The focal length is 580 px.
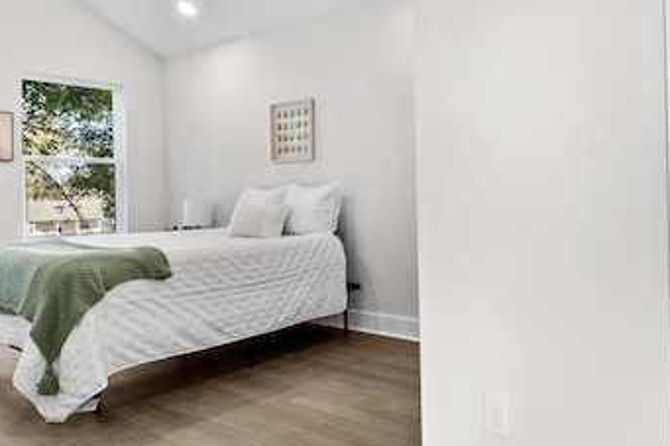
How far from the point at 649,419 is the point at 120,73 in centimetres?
545

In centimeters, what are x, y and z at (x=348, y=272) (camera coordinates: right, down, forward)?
(13, 37, 453)

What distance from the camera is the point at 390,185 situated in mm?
4192

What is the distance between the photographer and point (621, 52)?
1431 millimetres

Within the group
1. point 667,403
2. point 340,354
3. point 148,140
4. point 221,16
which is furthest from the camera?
point 148,140

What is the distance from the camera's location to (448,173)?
6.11 feet

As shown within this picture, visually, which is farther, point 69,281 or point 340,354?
point 340,354

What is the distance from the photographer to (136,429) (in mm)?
2837

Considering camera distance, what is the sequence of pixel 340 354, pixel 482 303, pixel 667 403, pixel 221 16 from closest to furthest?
pixel 667 403 → pixel 482 303 → pixel 340 354 → pixel 221 16

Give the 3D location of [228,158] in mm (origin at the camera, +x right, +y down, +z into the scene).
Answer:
(-922, -603, 5456)

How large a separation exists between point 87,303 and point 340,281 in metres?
1.81

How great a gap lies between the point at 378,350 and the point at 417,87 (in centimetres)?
238

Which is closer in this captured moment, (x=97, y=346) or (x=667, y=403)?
(x=667, y=403)

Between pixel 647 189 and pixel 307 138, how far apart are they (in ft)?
11.5

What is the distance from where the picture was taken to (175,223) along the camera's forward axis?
6094 millimetres

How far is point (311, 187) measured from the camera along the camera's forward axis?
15.2 feet

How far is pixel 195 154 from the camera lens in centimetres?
580

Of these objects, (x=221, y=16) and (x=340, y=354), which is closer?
(x=340, y=354)

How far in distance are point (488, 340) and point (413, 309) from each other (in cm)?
232

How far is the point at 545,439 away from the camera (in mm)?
1676

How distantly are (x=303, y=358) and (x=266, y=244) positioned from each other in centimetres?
76

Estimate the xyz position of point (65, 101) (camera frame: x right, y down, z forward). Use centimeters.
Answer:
(-233, -110, 551)

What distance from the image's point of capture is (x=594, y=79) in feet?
4.90
